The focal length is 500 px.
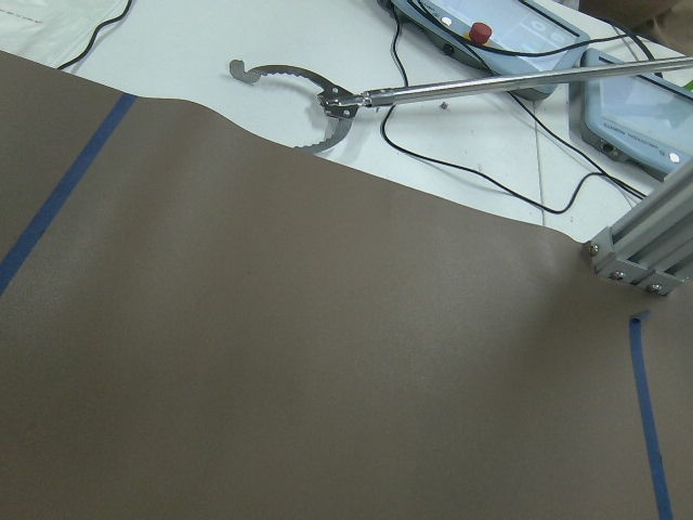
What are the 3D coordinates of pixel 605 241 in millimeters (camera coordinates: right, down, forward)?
(194, -17, 378)

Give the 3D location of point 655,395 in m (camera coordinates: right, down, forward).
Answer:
(0.211, 0.091, 0.343)

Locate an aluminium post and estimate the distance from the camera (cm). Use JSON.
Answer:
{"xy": [650, 239], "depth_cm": 35.0}

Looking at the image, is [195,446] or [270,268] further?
[270,268]

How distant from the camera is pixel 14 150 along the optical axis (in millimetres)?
308

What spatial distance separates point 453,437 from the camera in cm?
28.6

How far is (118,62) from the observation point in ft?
1.719

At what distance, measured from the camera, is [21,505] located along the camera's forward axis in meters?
0.214

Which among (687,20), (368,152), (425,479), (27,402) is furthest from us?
(687,20)

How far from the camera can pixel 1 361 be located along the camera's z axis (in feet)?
0.794

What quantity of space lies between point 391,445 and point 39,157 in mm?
272

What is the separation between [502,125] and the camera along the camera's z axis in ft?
2.143

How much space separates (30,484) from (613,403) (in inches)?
13.08

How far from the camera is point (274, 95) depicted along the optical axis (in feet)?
1.847

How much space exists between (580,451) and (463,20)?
62.4 centimetres

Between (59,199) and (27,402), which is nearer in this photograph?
(27,402)

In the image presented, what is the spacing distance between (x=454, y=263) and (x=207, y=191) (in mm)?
176

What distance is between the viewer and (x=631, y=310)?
14.98 inches
